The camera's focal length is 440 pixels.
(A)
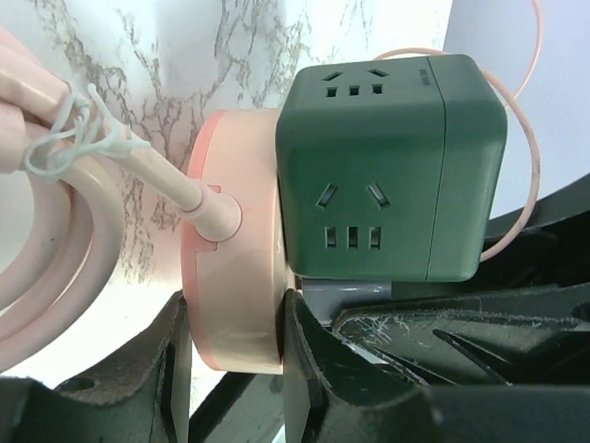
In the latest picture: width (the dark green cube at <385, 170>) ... 5.4 cm
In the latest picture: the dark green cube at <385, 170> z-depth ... 10.9 cm
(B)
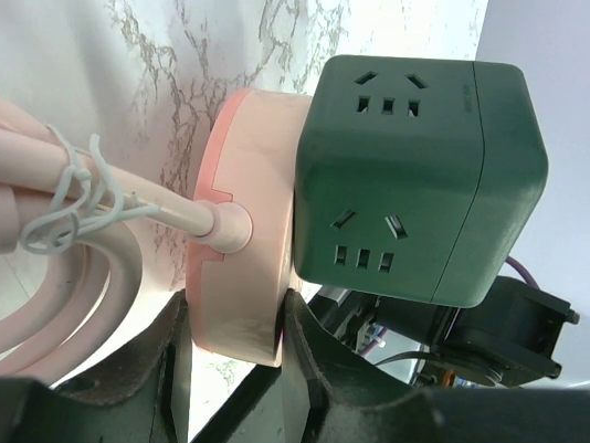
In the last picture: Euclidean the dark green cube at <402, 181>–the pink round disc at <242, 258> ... 4.6 cm
